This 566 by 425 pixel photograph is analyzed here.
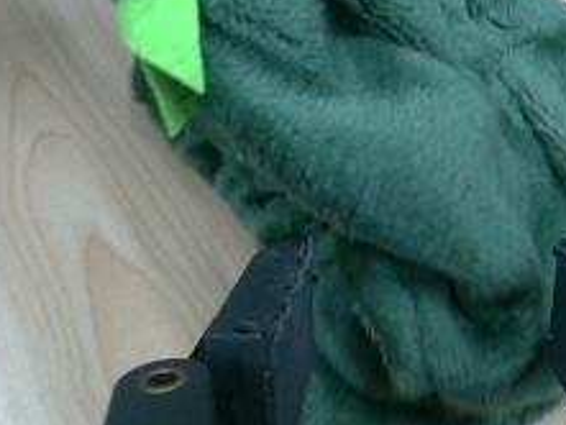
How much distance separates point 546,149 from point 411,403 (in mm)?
69

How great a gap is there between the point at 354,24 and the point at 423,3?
0.055ft

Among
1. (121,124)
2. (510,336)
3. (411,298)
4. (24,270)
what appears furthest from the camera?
(121,124)

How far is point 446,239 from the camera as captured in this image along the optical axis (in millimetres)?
111

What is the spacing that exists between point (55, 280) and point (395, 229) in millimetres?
103

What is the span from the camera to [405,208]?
112 millimetres

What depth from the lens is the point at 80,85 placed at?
0.668 ft

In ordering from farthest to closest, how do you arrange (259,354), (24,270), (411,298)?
(24,270)
(411,298)
(259,354)

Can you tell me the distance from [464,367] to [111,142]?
0.133 m

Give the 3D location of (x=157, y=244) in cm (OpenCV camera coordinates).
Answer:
(-3.6, 1.0, 17.2)

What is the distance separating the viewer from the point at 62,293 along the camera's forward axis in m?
0.166

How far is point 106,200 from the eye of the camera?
18.0cm

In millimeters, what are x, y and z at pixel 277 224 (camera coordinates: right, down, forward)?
(-1, 3, 158)

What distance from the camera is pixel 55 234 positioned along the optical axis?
176mm

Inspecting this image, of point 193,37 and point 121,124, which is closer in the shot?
point 193,37

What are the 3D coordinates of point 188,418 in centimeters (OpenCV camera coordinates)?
(-1.0, 2.3, 6.2)

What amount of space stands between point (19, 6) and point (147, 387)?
0.196 metres

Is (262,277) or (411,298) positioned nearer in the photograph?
(262,277)

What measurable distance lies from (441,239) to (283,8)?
6.0 centimetres

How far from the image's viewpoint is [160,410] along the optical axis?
0.211 feet

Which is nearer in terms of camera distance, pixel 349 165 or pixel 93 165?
pixel 349 165

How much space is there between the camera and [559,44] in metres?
0.126

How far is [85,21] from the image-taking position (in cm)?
21.9
